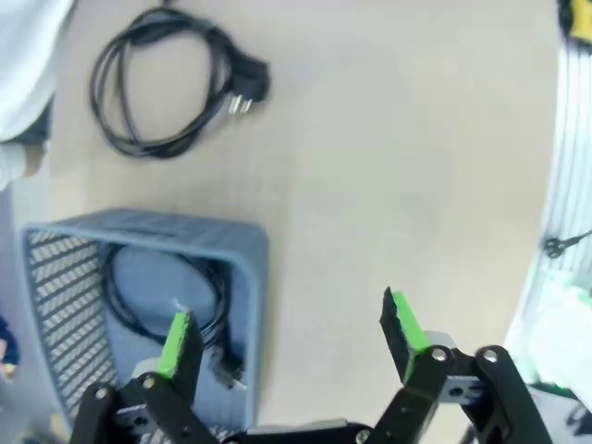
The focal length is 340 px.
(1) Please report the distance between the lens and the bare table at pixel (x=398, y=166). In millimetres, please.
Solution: About 316 millimetres from the camera.
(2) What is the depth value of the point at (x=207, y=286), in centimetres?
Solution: Roughly 35.6 centimetres.
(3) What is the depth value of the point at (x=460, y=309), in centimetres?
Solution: 34.6 centimetres from the camera.
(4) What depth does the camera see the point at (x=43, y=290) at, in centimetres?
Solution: The camera is 25.4 centimetres from the point at (x=43, y=290).
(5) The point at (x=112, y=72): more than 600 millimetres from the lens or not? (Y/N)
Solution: N
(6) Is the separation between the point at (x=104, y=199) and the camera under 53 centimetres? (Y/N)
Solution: Y
